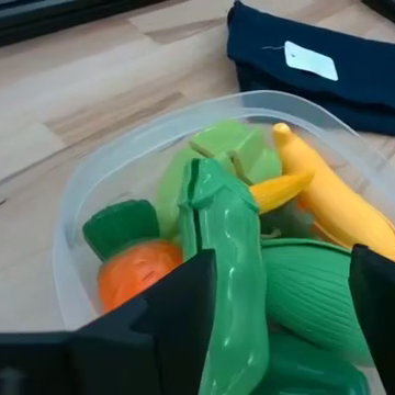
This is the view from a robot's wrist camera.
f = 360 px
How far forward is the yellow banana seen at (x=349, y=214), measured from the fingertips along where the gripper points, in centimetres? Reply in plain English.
Along the tool axis, the yellow banana seen at (x=349, y=214) sits beyond the tool tip by 7.8 centimetres.

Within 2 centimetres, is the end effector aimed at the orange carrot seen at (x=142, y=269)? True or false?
False

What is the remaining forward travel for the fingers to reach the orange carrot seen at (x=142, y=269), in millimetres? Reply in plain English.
Depth-wise, along the approach, the orange carrot seen at (x=142, y=269) lies in front of the fingers by 22 millimetres.

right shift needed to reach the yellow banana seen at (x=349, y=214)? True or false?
True

